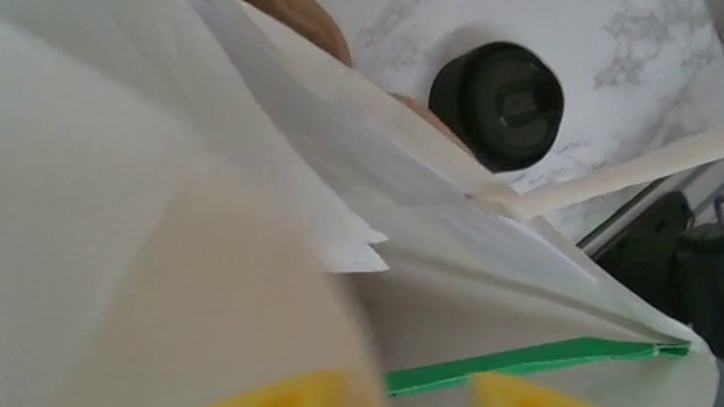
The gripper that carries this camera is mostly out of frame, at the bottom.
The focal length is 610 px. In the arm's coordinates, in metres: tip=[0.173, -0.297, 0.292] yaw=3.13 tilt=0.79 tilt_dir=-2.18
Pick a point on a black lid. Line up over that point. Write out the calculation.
Black lid: pixel (497, 96)
Where the gripper would land: (163, 317)
Error right in the image ~ 0.195 m
Error up in the image ~ 0.144 m
Image right, in the arm's axes = (cos(yaw), sin(yaw)) = (cos(3.13), sin(3.13)) = (-1.000, 0.012)
Image up, in the arm's axes = (-sin(yaw), cos(yaw)) = (-0.012, -1.000)
Move = error right * image right + error up * image up = 0.195 * (-1.000, 0.012) + 0.144 * (-0.012, -1.000) = (-0.197, -0.142) m
Goal = tip + move = (0.173, -0.297) + (-0.197, -0.142) = (-0.024, -0.439) m
Distance to move = sqrt((-0.197)**2 + (-0.142)**2) = 0.243 m
Lined up to begin with (within 0.02 m)? 0.243 >= 0.02, so no
